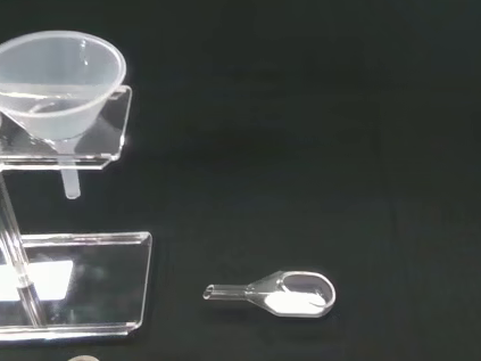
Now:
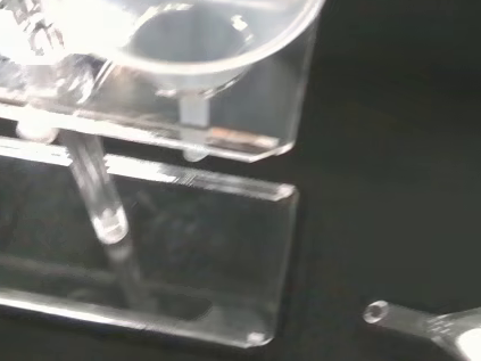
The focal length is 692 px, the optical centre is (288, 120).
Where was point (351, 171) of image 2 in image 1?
[188, 217]
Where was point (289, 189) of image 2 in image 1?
[145, 234]
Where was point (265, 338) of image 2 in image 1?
[136, 324]
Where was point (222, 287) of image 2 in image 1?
[105, 301]
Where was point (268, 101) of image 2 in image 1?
[106, 138]
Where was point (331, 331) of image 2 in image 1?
[182, 313]
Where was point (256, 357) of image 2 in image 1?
[133, 338]
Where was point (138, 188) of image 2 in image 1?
[40, 251]
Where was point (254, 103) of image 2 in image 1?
[98, 139]
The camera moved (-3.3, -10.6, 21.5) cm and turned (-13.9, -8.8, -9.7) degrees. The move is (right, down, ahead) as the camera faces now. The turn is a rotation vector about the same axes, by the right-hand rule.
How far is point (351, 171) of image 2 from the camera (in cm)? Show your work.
Same point in image 1: (188, 217)
Lens distortion: small
Corrected for the turn = (188, 217) rotated by (13.9, 8.8, 9.7) degrees = (295, 40)
Disparity in y = 40 - 171 = -131 px
Pixels from centre = 40 - 120 = -80 px
Depth = (focal length · move down - pixels from centre · move ahead) / disparity = (692 · (-10.6) - (-80) · 21.5) / (-131) = (-7335.2 - (-1720)) / (-131) = -5615.2 / (-131) = 42.9 cm
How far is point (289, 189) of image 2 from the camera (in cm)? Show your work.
Same point in image 1: (145, 234)
Lens distortion: small
Corrected for the turn = (145, 234) rotated by (13.9, 8.8, 9.7) degrees = (251, 49)
Disparity in y = 49 - 189 = -140 px
Pixels from centre = 49 - 120 = -71 px
Depth = (focal length · move down - pixels from centre · move ahead) / disparity = (692 · (-10.6) - (-71) · 21.5) / (-140) = (-7335.2 - (-1526.5)) / (-140) = -5808.7 / (-140) = 41.5 cm
